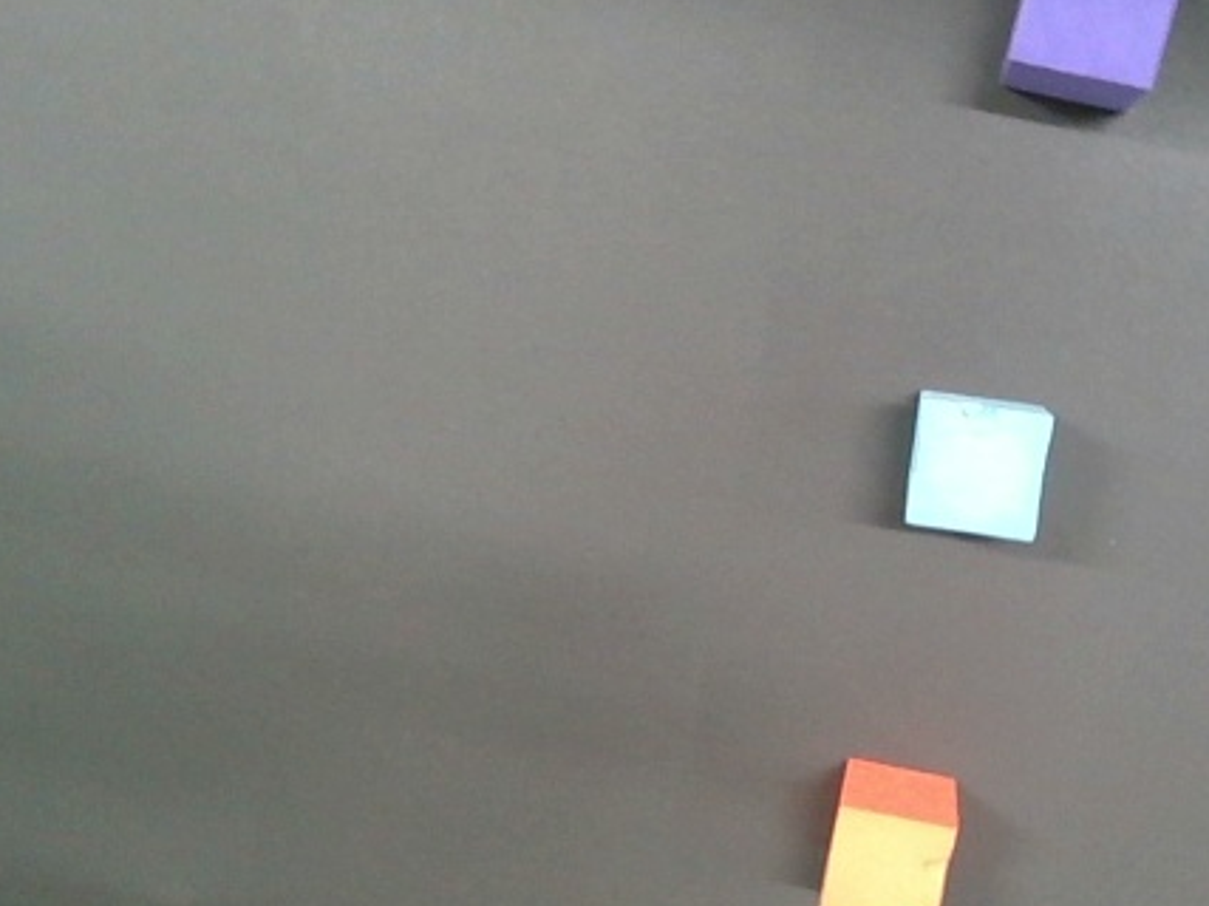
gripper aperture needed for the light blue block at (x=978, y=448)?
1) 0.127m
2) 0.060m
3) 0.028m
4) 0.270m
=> 2)
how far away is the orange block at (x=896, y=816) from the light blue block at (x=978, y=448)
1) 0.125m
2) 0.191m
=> 2)
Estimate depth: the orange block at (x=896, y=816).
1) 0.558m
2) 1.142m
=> 1)
